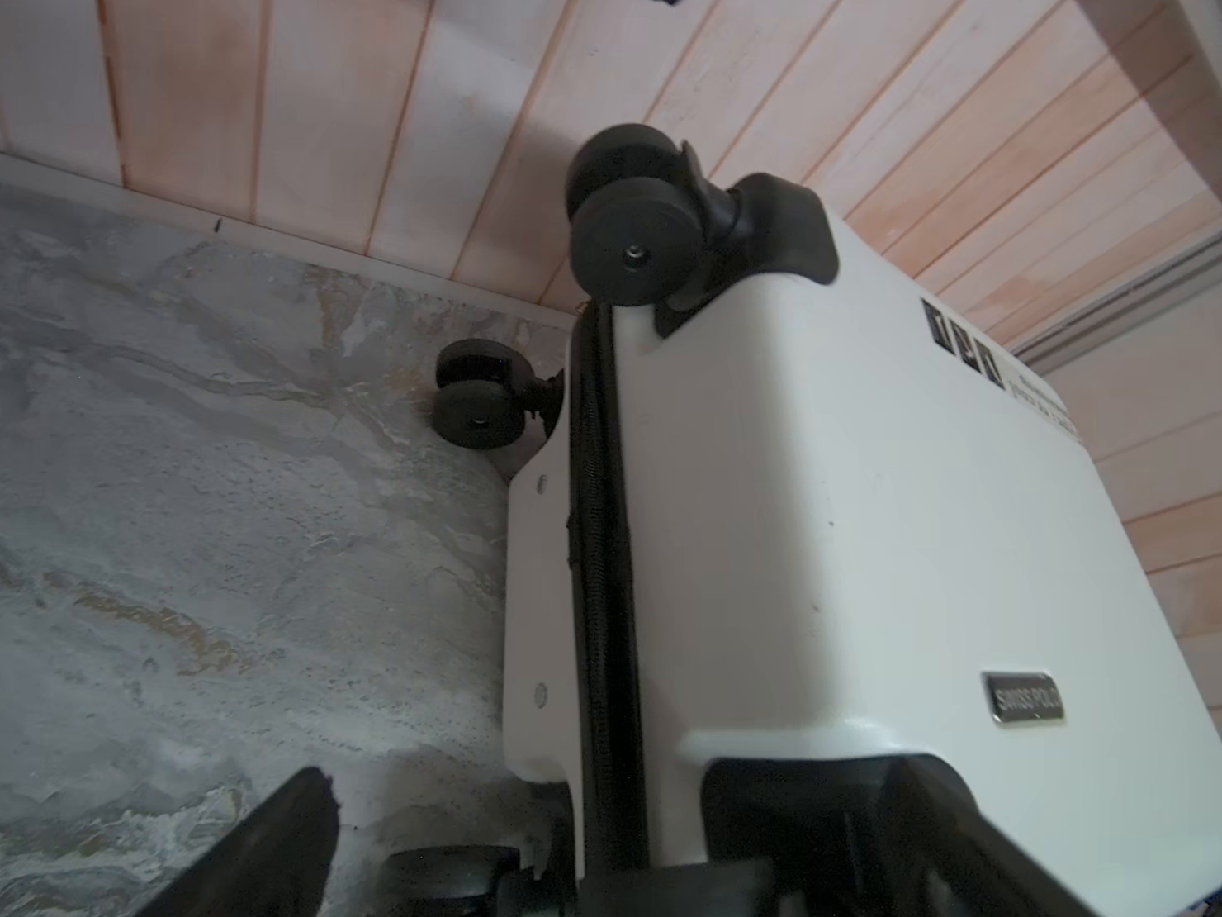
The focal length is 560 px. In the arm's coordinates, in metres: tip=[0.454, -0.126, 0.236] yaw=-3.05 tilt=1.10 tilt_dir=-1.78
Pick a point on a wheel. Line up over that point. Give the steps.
Wheel: pixel (481, 420)
Going straight down, the gripper lands at: (358, 831)
Error right in the image ≈ 0.021 m
Error up in the image ≈ 0.199 m
Image right, in the arm's axes = (cos(yaw), sin(yaw)) = (cos(-3.05), sin(-3.05)) = (-0.996, -0.091)
Image up, in the arm's axes = (-sin(yaw), cos(yaw)) = (0.091, -0.996)
Move = error right * image right + error up * image up = 0.021 * (-0.996, -0.091) + 0.199 * (0.091, -0.996) = (-0.003, -0.200) m
Goal = tip + move = (0.454, -0.126) + (-0.003, -0.200) = (0.451, -0.326) m
Distance to move = sqrt((-0.003)^2 + (-0.200)^2) = 0.200 m
Lined up already (within 0.02 m)? 0.200 >= 0.02, so no
